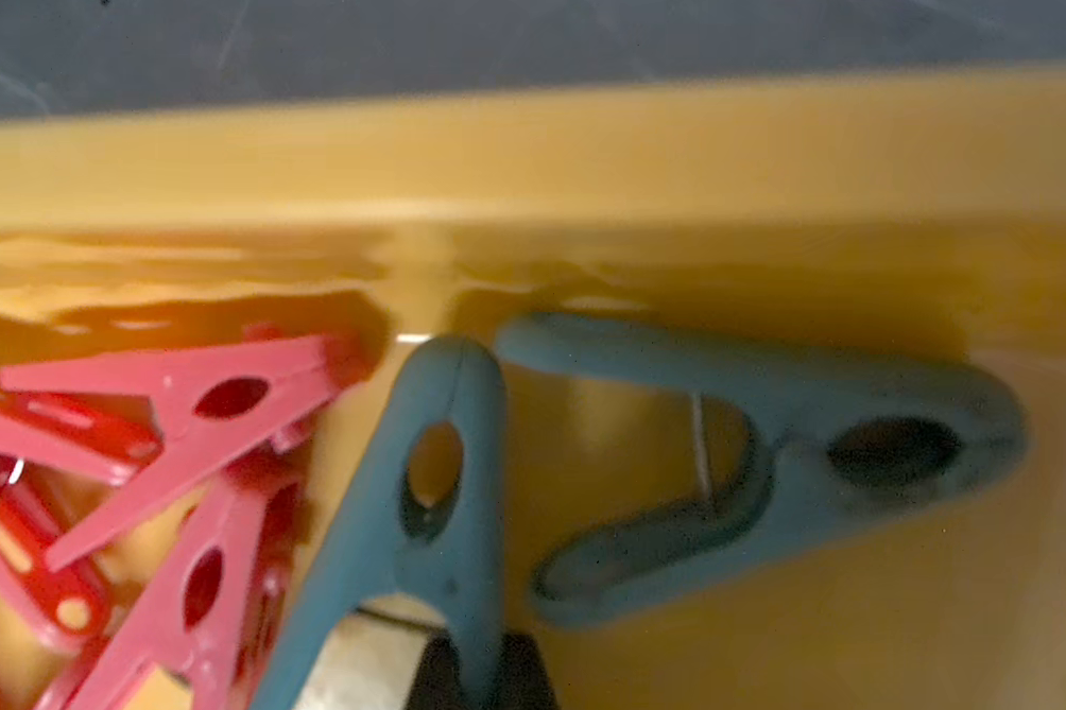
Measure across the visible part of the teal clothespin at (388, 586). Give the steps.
Physical size ≈ 2.5 cm
Edges: (316, 555), (502, 635)
Apparent size = √((502 - 316)² + (635 - 555)²) = 202 px
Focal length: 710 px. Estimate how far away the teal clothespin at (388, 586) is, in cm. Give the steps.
Depth = focal length · physical size / apparent size = 710 · 2.5 / 202 = 8.8 cm
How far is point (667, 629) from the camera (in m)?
0.094
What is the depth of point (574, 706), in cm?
9.7
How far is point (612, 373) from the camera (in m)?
0.088
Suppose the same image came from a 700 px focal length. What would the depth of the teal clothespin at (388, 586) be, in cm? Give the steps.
Depth = focal length · physical size / apparent size = 700 · 2.5 / 202 = 8.7 cm
